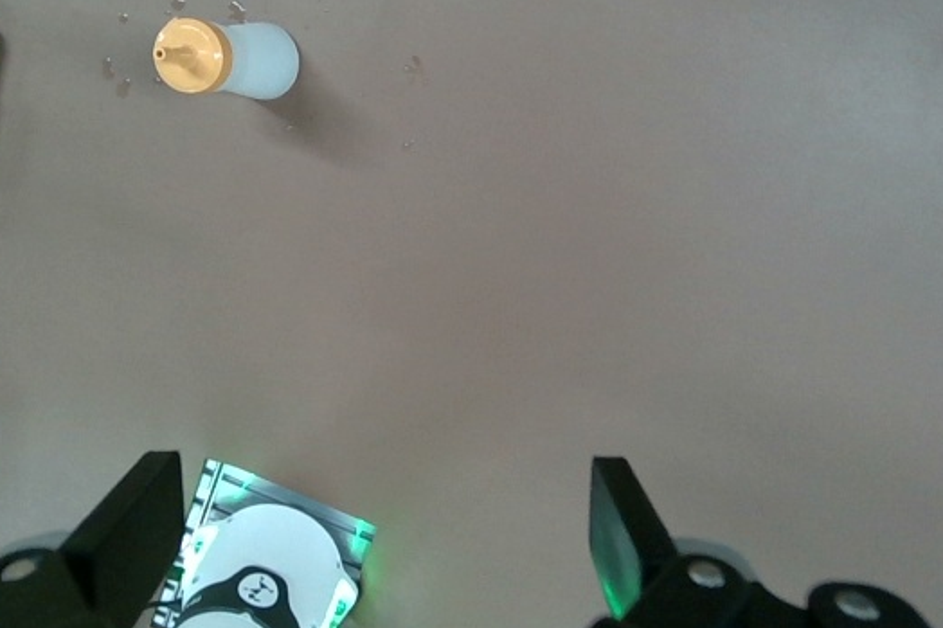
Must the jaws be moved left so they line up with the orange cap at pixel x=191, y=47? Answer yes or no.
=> yes
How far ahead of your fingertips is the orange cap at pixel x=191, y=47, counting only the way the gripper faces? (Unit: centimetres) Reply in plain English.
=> Depth-wise, along the approach, the orange cap at pixel x=191, y=47 lies in front of the fingers by 35.3 centimetres.
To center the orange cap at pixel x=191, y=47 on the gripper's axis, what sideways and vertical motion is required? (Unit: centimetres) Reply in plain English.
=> Aligning the claw with the orange cap at pixel x=191, y=47 in the gripper's own frame takes 16.2 centimetres left and 14.1 centimetres up.
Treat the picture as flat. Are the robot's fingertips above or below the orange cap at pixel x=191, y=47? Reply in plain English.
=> The robot's fingertips appear below the orange cap at pixel x=191, y=47 in the picture.
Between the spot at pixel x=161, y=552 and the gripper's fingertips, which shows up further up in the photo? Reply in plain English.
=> The gripper's fingertips are further up in the photo.
